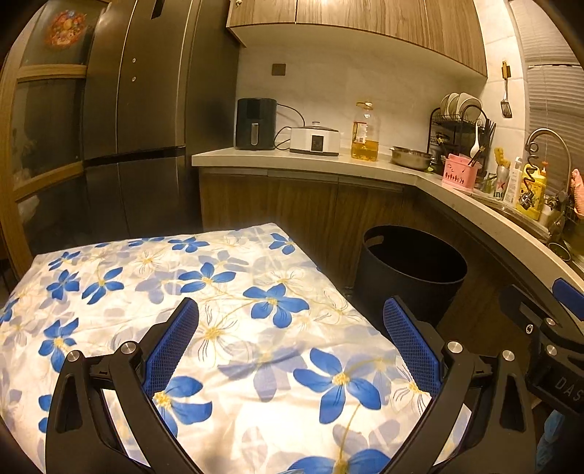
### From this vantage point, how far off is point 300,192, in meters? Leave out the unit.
0.923

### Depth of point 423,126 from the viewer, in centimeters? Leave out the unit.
118.3

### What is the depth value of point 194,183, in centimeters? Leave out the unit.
94.2

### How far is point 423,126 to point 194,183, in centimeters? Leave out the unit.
143.6

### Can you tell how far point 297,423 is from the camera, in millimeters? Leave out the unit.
173

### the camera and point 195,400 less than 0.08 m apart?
no

